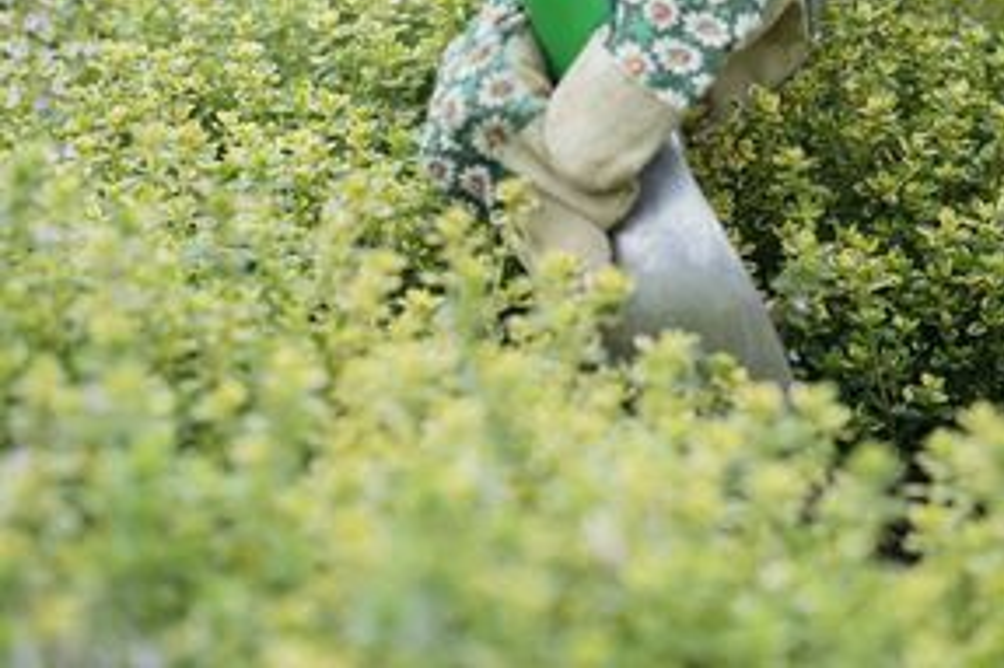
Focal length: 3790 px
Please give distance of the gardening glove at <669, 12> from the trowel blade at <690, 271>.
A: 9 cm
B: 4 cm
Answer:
A: 9 cm
